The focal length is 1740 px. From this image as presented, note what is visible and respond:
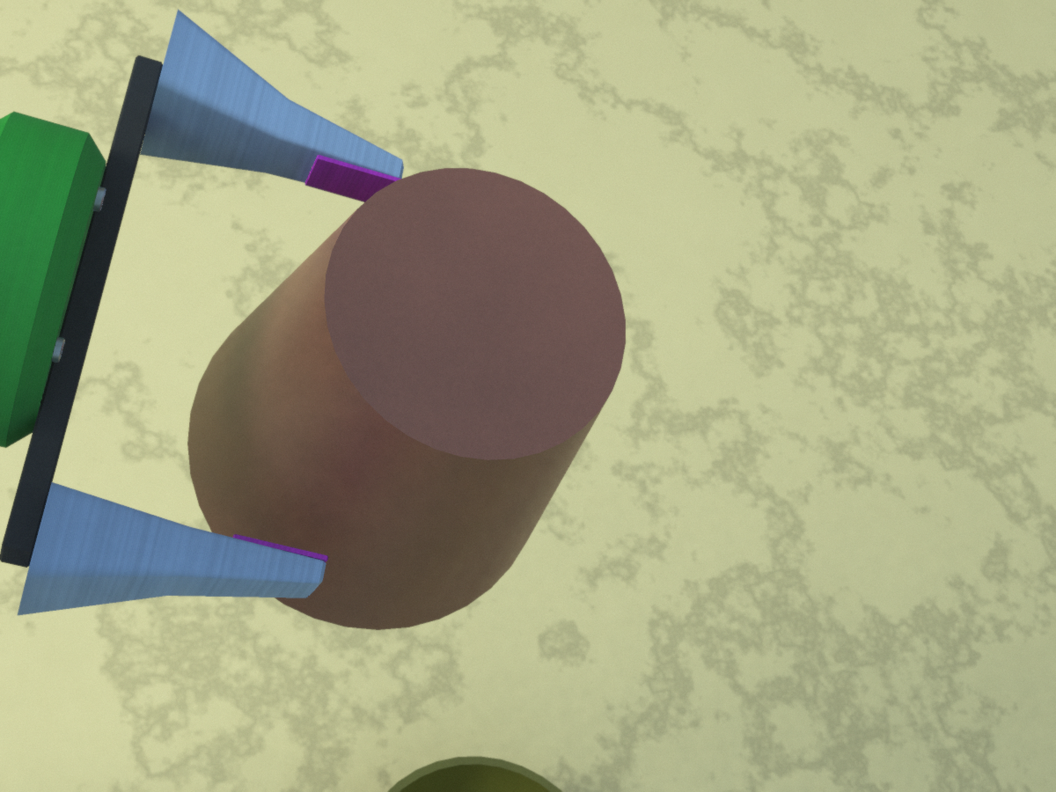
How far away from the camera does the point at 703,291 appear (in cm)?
81.6

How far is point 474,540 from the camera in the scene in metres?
0.364

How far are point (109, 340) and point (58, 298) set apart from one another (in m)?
0.392

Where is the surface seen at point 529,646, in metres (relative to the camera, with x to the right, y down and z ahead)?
(0.001, 0.100, 0.698)

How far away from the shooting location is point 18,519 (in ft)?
1.096

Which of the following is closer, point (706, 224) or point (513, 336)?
point (513, 336)

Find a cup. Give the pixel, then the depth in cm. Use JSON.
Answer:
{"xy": [412, 395], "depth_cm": 32.7}

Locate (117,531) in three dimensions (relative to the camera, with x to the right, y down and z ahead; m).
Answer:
(-0.078, 0.026, 0.332)

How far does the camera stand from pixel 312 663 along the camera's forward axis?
2.191 feet

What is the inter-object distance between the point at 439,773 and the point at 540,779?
0.122ft

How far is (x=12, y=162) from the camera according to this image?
0.331 meters

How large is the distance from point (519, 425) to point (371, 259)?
4.3 cm

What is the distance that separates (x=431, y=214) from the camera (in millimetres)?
341

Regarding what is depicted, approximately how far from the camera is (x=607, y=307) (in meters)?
0.346

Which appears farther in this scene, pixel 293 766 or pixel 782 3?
pixel 782 3

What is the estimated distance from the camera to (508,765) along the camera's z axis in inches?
24.85

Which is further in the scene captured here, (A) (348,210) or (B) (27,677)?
(A) (348,210)

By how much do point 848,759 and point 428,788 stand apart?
18.8cm
